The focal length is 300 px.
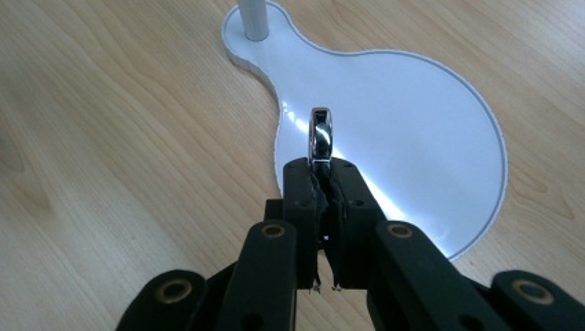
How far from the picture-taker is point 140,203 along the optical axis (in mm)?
233

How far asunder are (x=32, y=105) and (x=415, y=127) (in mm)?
320

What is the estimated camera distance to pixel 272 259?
0.06 m

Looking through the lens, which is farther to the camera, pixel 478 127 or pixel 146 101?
pixel 146 101

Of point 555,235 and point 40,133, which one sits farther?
point 40,133

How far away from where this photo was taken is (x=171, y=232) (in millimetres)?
226

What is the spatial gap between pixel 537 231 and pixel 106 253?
320 millimetres

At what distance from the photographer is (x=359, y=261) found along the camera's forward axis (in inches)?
3.15

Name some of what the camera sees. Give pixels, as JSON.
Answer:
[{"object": "small chrome ring", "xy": [322, 134]}]

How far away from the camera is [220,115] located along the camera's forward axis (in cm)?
24.6

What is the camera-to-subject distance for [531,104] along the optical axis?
0.24 m

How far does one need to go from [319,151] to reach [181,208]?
16.0cm

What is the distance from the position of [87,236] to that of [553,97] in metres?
0.39

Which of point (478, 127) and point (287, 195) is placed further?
point (478, 127)

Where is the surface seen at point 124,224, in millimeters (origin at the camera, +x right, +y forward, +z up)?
(-128, 229, -44)

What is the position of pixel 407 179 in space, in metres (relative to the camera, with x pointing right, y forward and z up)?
(0.084, 0.217, -0.010)

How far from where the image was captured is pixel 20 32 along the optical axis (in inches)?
10.72

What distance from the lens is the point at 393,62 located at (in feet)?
0.79
